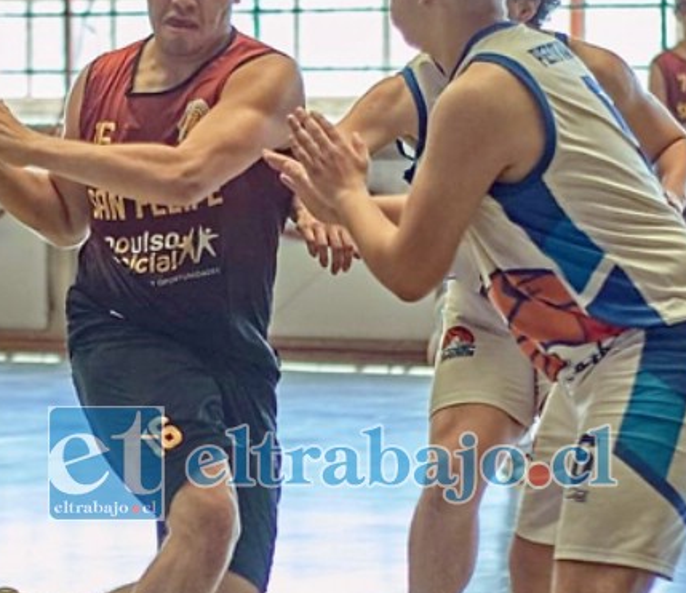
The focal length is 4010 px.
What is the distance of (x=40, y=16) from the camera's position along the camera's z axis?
31.1 metres

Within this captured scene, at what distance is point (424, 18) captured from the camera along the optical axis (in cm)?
726

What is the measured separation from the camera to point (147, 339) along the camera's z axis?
8.44m

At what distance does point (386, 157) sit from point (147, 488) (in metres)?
19.8

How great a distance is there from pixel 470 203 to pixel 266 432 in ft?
5.77

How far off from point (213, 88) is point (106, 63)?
47 cm

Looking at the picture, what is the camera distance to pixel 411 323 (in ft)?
92.8

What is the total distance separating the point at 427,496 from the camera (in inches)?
362

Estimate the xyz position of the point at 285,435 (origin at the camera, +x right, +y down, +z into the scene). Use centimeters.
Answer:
(-28, 68, 1960)

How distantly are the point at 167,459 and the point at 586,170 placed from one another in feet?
4.96

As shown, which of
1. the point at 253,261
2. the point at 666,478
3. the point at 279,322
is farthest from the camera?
the point at 279,322

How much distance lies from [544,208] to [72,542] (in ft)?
24.1

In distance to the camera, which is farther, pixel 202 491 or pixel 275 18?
pixel 275 18

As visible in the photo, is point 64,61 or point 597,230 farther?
point 64,61

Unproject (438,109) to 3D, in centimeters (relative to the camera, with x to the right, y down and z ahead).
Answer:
(17, -32, 692)

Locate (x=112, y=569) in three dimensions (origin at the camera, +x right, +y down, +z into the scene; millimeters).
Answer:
(-755, 896, 13122)

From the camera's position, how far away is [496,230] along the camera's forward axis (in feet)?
23.1

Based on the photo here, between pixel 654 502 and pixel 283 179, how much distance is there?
3.37ft

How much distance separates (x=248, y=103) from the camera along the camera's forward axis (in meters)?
8.34

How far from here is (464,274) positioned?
9.47m

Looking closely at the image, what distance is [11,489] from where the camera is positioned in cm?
1631

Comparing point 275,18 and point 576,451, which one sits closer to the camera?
point 576,451

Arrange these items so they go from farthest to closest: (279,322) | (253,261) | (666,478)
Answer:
(279,322)
(253,261)
(666,478)
